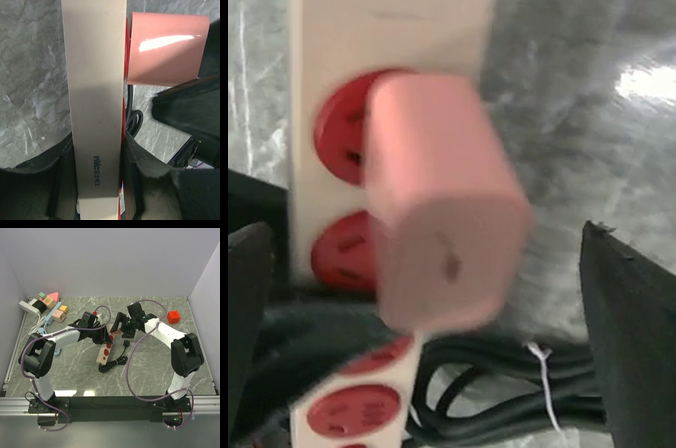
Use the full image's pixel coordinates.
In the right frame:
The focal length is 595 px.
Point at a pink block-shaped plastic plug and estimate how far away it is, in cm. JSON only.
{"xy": [439, 220], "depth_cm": 11.3}
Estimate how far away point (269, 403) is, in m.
0.187
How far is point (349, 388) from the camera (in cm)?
21.9
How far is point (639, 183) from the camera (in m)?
0.219
